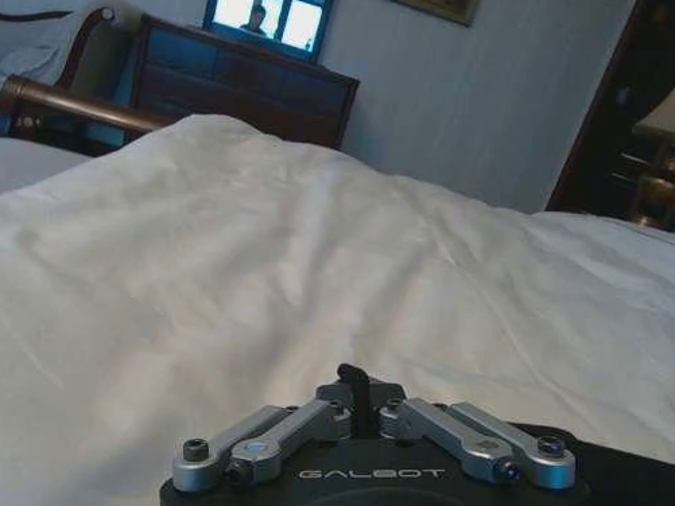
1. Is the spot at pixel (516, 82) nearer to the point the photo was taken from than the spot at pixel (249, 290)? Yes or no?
no
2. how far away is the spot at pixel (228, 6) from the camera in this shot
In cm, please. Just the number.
312
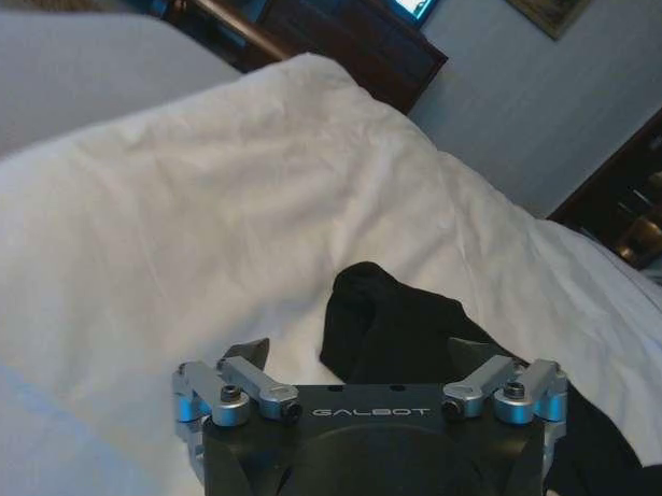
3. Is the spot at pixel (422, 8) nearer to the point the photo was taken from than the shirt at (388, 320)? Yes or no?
no
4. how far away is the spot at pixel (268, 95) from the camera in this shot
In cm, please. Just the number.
68
